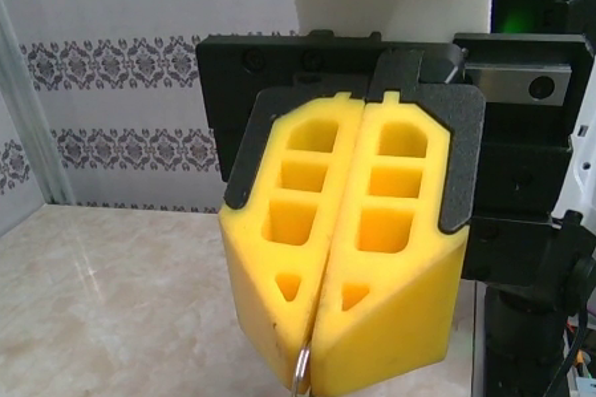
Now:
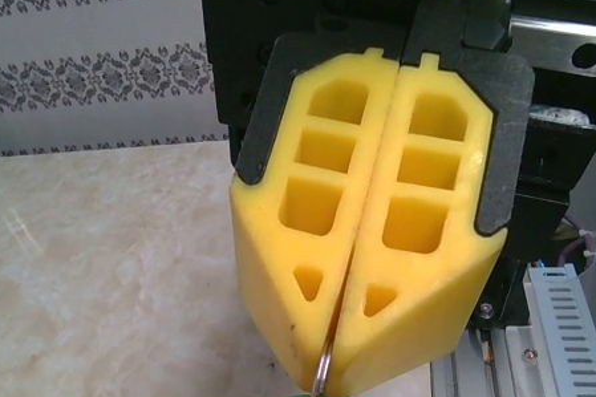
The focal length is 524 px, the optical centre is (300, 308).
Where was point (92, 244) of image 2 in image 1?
[156, 296]
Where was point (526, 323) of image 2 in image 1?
out of view
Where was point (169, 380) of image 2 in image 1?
out of view
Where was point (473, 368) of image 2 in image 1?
out of view
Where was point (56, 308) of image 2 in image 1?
[115, 350]
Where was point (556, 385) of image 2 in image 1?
out of view
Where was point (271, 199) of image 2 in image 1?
moved
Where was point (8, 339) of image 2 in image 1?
[66, 371]
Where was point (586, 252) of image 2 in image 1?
out of view
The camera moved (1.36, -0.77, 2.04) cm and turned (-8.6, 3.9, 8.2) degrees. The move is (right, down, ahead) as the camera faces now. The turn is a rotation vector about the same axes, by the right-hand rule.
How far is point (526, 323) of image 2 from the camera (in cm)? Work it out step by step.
In image 1: out of view, so can't triangulate
Depth ≈ 42.4 cm
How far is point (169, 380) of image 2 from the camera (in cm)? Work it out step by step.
In image 1: out of view, so can't triangulate
Depth ≈ 44.2 cm
